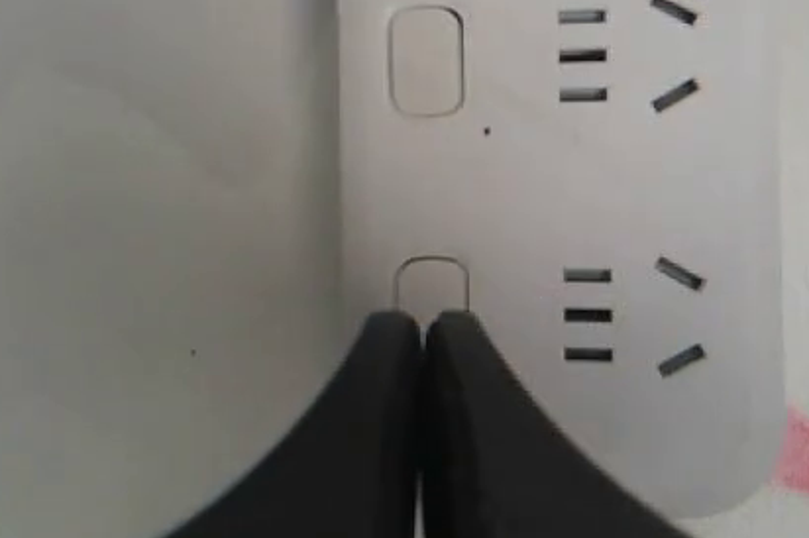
Operator: How far off are the gripper fingertips from the power strip (mm)?
Robot: approximately 60mm
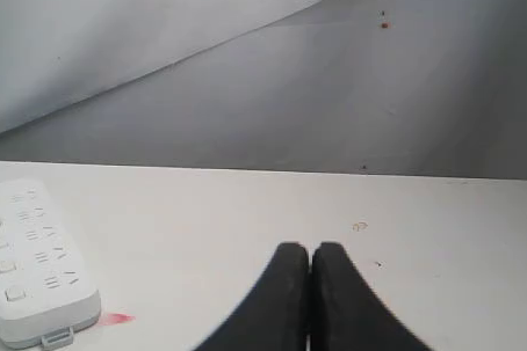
Operator: How far off are the gripper fingertips from the power strip (mm)?
Robot: approximately 382mm
